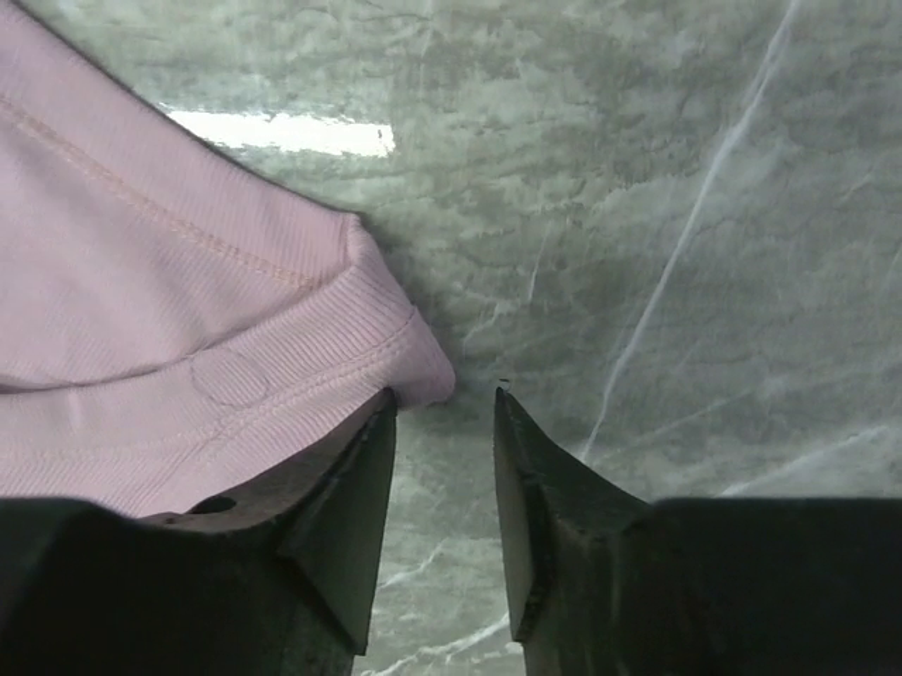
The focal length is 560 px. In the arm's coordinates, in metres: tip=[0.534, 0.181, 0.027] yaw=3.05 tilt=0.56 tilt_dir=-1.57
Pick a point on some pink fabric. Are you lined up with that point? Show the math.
Pink fabric: pixel (202, 317)
Spot straight below the gripper: (445, 394)
Gap right in the picture: about -0.067 m
Gap up in the picture: about 0.021 m
Picture right, in the arm's axes = (cos(yaw), sin(yaw)) = (cos(3.05), sin(3.05)) = (-0.996, 0.091)
Picture up, in the arm's axes = (-sin(yaw), cos(yaw)) = (-0.091, -0.996)
Move = gap right * picture right + gap up * picture up = -0.067 * (-0.996, 0.091) + 0.021 * (-0.091, -0.996) = (0.065, -0.027) m
New position = tip + move = (0.534, 0.181) + (0.065, -0.027) = (0.599, 0.154) m
Length of the move = sqrt(0.065^2 + (-0.027)^2) = 0.070 m
Lined up (within 0.02 m)? 0.070 >= 0.02, so no
